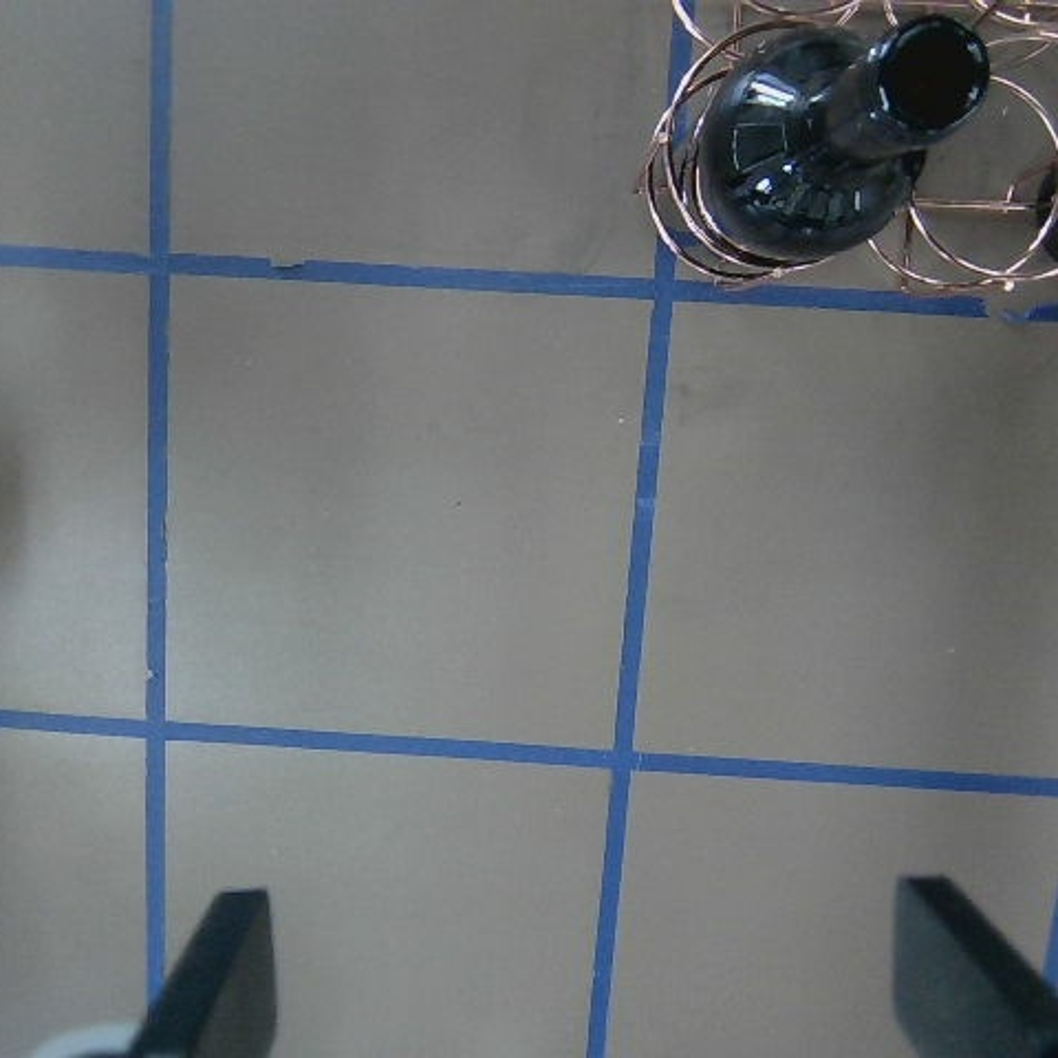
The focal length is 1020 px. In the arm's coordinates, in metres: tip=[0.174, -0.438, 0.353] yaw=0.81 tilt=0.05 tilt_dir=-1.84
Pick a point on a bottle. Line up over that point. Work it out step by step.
Bottle: pixel (816, 133)
Spot straight below the gripper: (557, 562)
Offset right in the picture ≈ 0.071 m
Offset up in the picture ≈ 0.153 m
Picture right, in the arm's axes = (cos(yaw), sin(yaw)) = (cos(0.81), sin(0.81)) = (0.689, 0.724)
Picture up, in the arm's axes = (-sin(yaw), cos(yaw)) = (-0.724, 0.689)
Move = offset right · picture right + offset up · picture up = 0.071 · (0.689, 0.724) + 0.153 · (-0.724, 0.689) = (-0.062, 0.157) m
Target = tip + move = (0.174, -0.438) + (-0.062, 0.157) = (0.112, -0.281) m
Distance to move = √((-0.062)² + 0.157²) = 0.169 m
Lined up to begin with (within 0.02 m)? 0.169 ≥ 0.02, so no
